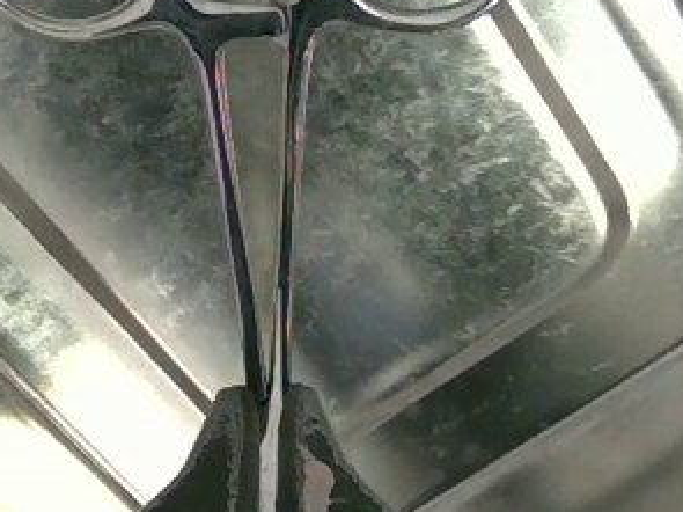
**What depth does the camera see the point at [144, 52] at?**
17.6 centimeters

**Is the point at [647, 339] out past 10 centimeters from the camera?**
yes

**Less than 8 centimeters from the camera: is that where the point at [369, 195] is?**
no

**How far is the point at [3, 422] from where the picture was taken?**
19.4 centimeters

**Estimate the camera's range to the point at [535, 61].**
18.5 centimeters

**How far does the point at [172, 295] lie from the point of view of this shot?**
19.6 centimeters

**Checking: how far is the point at [623, 230] from the point at [535, 61]?**
4.1 centimeters

